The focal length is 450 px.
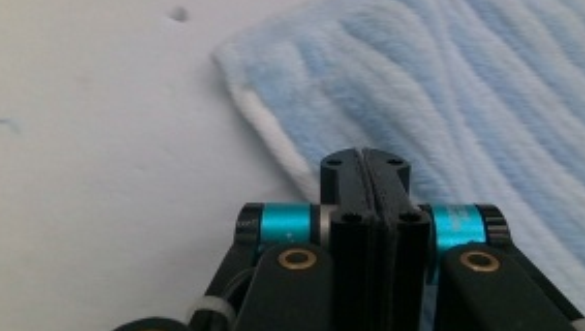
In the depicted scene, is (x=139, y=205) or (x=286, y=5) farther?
(x=286, y=5)

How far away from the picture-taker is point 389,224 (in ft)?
0.250

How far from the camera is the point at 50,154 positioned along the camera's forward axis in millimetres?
116

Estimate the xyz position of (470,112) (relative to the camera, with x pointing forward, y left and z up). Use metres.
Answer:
(0.136, -0.055, 0.016)

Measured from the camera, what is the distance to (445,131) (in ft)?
0.392

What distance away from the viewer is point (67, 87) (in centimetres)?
12.7

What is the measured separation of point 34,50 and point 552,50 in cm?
16.9

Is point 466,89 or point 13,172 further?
point 466,89

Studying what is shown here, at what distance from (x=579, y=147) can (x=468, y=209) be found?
77 millimetres

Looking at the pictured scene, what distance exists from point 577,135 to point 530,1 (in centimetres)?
6.4

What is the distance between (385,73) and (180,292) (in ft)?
0.279

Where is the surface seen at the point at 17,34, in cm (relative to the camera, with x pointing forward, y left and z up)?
(13.6, 8.1, 3.9)

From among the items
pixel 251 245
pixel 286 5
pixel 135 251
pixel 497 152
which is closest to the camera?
pixel 251 245

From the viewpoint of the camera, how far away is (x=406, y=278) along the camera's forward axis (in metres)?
0.076

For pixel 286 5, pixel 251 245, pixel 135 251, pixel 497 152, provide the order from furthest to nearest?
pixel 286 5 > pixel 497 152 > pixel 135 251 > pixel 251 245

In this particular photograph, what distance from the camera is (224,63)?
0.137 metres

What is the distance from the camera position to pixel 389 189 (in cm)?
8.5

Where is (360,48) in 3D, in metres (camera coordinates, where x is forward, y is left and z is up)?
(0.141, -0.022, 0.037)

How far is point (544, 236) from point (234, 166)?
8.5cm

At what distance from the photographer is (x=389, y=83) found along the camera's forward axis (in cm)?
13.1

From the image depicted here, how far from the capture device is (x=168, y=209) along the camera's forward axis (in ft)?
0.365

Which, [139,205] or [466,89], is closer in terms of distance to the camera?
[139,205]

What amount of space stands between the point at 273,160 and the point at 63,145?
5.4 cm
